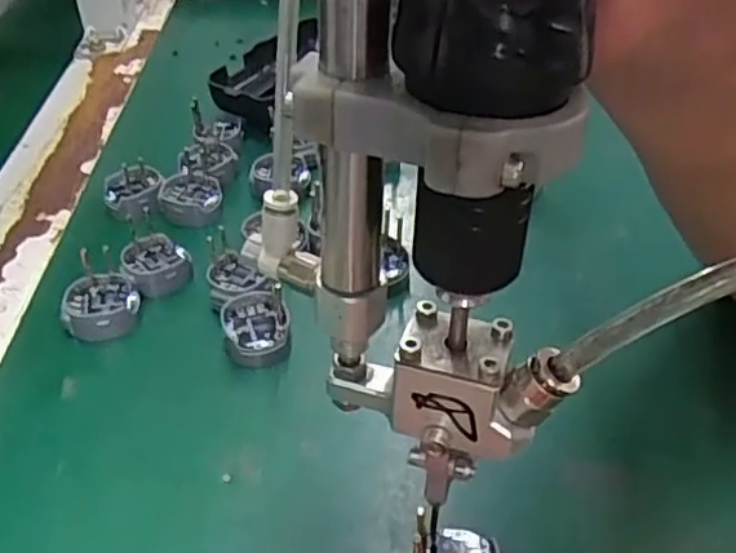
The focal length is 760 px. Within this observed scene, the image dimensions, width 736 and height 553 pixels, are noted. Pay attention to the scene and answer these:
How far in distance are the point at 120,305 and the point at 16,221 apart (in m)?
0.098

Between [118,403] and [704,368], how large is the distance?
21.0 centimetres

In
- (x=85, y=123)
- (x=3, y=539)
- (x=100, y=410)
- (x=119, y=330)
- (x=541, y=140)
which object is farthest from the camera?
(x=85, y=123)

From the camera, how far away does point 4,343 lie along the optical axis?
298mm

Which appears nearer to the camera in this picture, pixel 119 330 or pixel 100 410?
pixel 100 410

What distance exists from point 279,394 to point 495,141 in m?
0.166

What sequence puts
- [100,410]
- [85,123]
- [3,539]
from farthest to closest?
[85,123] → [100,410] → [3,539]

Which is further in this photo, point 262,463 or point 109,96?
point 109,96

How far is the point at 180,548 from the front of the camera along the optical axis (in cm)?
23.2

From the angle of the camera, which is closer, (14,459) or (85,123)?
(14,459)

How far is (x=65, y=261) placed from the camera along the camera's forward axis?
332 millimetres

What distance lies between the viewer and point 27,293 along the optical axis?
1.047 feet

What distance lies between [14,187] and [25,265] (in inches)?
2.72

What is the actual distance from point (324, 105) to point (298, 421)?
0.144m

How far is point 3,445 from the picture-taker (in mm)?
252

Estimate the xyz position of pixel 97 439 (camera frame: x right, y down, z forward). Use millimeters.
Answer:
(-91, 55, 255)

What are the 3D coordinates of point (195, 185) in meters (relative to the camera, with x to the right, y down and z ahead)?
(-0.082, -0.043, 0.364)

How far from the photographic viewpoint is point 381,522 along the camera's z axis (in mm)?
233

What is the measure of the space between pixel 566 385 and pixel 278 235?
0.239 ft

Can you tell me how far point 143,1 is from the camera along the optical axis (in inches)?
22.80

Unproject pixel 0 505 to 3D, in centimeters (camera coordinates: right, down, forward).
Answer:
(-11.3, 7.1, 23.5)

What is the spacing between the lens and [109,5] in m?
0.519

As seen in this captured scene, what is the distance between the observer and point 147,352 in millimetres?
293
